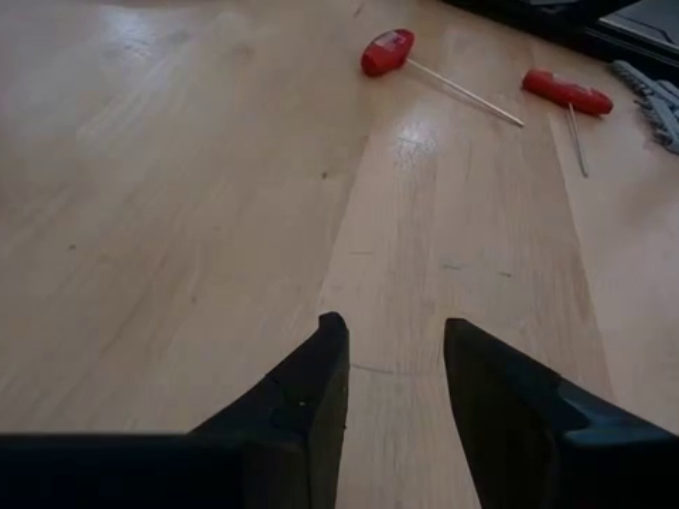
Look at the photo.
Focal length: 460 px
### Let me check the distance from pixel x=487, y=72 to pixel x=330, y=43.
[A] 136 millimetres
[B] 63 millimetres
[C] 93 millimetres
A

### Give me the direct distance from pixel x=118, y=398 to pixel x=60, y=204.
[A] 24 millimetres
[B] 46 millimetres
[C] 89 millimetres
C

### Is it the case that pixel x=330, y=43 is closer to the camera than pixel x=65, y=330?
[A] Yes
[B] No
B

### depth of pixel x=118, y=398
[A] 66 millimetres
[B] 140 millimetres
B

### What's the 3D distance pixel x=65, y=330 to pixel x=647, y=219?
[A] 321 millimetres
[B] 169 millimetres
A

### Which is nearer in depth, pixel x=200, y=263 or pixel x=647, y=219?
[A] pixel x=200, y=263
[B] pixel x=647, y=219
A

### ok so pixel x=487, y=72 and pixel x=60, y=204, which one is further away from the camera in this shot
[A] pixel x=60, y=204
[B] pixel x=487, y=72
B

